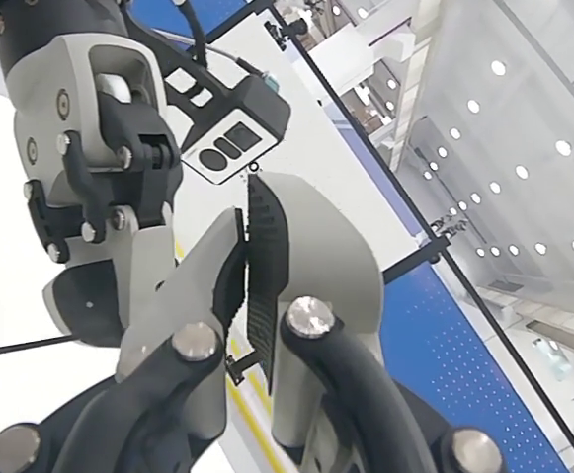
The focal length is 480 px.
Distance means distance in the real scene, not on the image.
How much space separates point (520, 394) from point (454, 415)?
0.251 m

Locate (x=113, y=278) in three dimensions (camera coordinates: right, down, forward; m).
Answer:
(-0.070, 0.018, 0.195)

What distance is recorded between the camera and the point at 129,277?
7.53 inches

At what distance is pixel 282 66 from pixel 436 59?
5475mm

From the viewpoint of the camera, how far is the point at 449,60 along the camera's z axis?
640.2 cm

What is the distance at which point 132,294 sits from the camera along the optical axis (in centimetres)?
19.2

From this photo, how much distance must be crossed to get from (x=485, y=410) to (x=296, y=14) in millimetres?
5445

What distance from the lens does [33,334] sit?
1.377 feet

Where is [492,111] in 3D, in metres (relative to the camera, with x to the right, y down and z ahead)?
(2.727, -1.633, 6.412)

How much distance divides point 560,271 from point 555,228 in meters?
0.964

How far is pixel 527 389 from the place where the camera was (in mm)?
1891

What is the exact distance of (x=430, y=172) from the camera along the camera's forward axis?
24.328 feet

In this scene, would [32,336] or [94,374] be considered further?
[94,374]

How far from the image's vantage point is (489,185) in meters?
7.503

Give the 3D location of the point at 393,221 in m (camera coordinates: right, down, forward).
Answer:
(0.406, -0.048, 1.911)

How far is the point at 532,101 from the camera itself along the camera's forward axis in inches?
223.08

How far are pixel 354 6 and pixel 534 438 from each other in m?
5.760

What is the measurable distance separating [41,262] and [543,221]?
7.691 metres

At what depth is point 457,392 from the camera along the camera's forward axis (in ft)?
6.299
